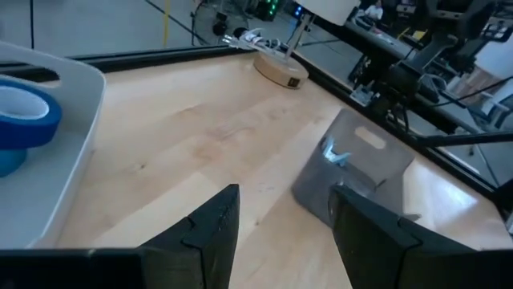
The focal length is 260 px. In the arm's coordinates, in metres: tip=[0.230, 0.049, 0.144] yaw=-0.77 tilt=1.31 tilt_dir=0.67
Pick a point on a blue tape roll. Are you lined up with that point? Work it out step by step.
Blue tape roll: pixel (30, 111)
Where the gripper would land, going straight down: below the image
Offset right in the image ≈ -0.169 m
Offset up in the image ≈ 0.109 m
Image right, in the arm's axes = (cos(yaw), sin(yaw)) = (cos(-0.77), sin(-0.77)) = (0.718, -0.696)
Image up, in the arm's axes = (-sin(yaw), cos(yaw)) = (0.696, 0.718)
Move = offset right × image right + offset up × image up = -0.169 × (0.718, -0.696) + 0.109 × (0.696, 0.718) = (-0.045, 0.196) m
Goal = tip + move = (0.230, 0.049) + (-0.045, 0.196) = (0.185, 0.245) m
Distance to move = √((-0.045)² + 0.196²) = 0.201 m
Lined up (within 0.02 m)? 0.201 ≥ 0.02, so no
